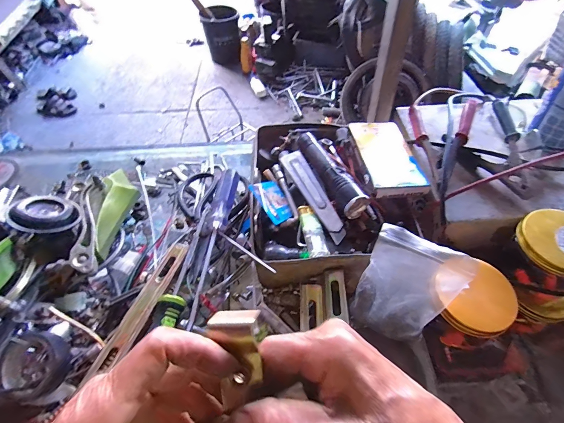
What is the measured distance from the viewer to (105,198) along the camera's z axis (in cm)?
43.2

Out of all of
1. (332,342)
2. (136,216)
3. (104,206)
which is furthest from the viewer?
(136,216)

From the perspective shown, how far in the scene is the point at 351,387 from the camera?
6.36 inches

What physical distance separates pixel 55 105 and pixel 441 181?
2.611 metres

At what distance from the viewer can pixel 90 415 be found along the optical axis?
14.9cm

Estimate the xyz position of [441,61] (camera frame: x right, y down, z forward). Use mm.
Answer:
(1024, -966, 1958)

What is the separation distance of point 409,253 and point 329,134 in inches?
9.71

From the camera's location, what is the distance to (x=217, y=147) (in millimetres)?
557

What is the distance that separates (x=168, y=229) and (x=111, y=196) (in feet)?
0.259

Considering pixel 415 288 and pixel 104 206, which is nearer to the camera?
pixel 415 288

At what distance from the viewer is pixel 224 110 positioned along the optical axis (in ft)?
7.505

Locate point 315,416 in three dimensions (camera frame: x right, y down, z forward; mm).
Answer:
(17, 104, 161)

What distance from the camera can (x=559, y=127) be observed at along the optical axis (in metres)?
0.392

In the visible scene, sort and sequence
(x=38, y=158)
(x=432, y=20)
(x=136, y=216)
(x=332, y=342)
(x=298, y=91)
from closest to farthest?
(x=332, y=342)
(x=136, y=216)
(x=38, y=158)
(x=432, y=20)
(x=298, y=91)

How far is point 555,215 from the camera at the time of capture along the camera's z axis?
329 millimetres

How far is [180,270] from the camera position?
1.259 ft

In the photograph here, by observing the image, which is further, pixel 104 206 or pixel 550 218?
pixel 104 206

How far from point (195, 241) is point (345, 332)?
26.8 cm

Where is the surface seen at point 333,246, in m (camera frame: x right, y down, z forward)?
(0.061, 0.041, 0.368)

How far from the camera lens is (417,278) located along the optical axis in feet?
1.017

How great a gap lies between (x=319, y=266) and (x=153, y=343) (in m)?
0.224

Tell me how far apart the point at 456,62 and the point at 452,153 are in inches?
78.51
